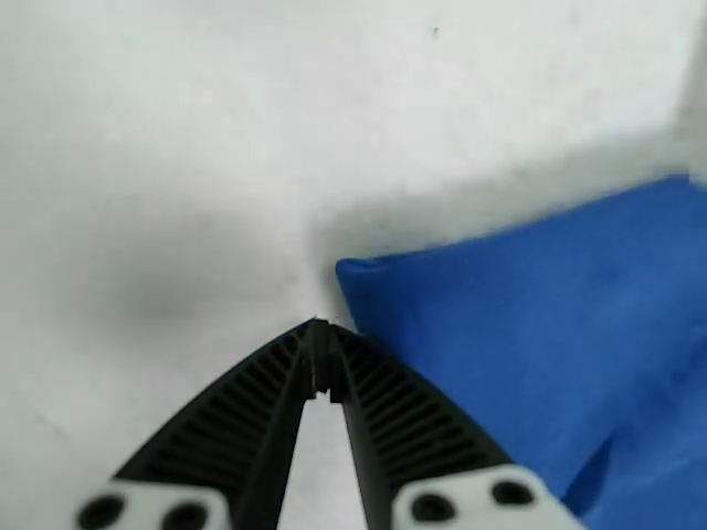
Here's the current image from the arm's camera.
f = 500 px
<question>How much depth separates the surface at [214, 46] from the blue shirt @ [529, 331]?</question>
<answer>Roughly 0.029 metres.</answer>
<question>How much depth separates the surface at [446, 486] from the surface at [229, 158]?</question>
<answer>Roughly 0.044 metres.</answer>
<question>How far is the bench @ [166, 166] from where the picture was taken?</question>
<answer>Roughly 0.121 metres.</answer>
<question>i need the depth for the surface at [609, 243]</question>
<answer>Roughly 0.128 metres.</answer>
<question>Range to the surface at [566, 108]?</question>
<answer>Roughly 0.116 metres.</answer>
